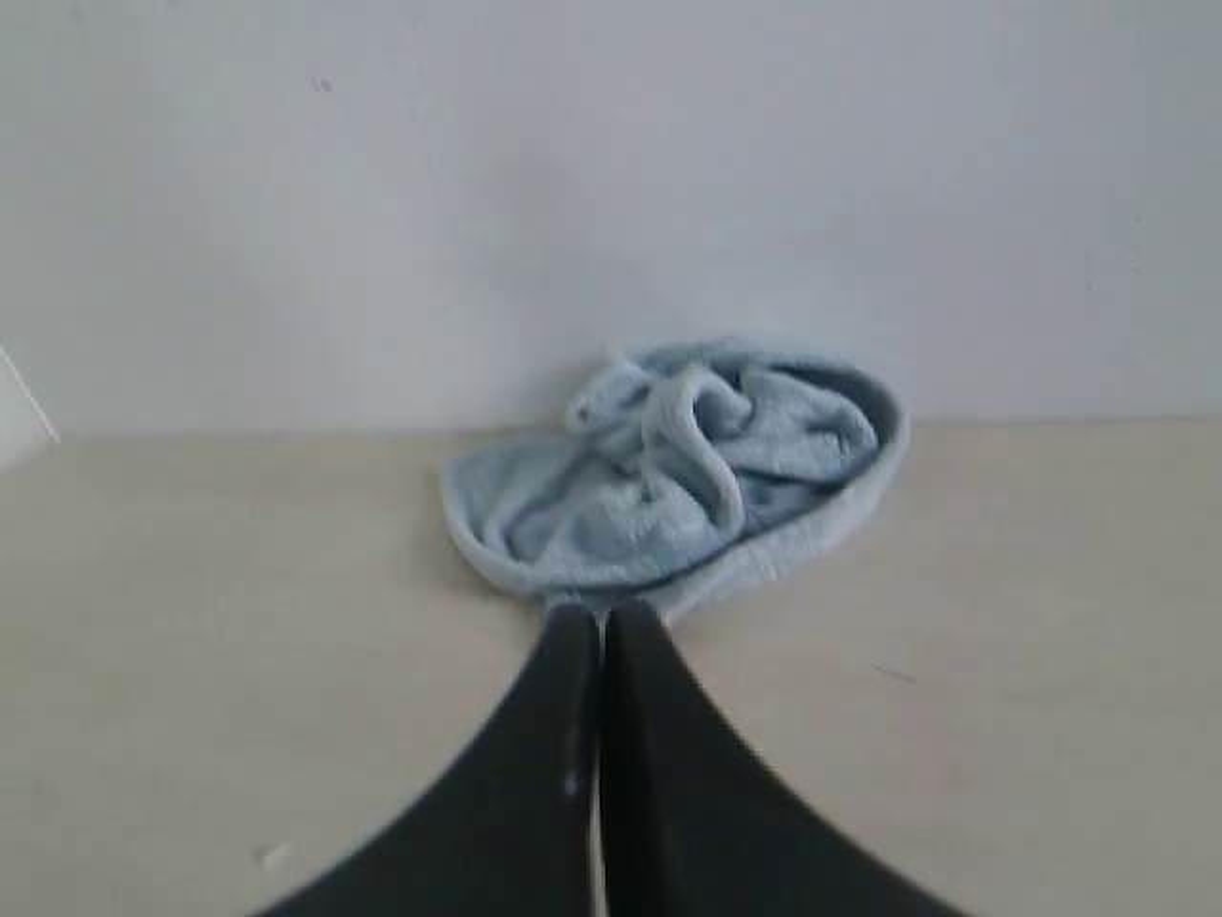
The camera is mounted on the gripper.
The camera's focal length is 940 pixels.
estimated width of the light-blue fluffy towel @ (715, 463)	31 centimetres.
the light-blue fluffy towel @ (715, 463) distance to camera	58 centimetres.
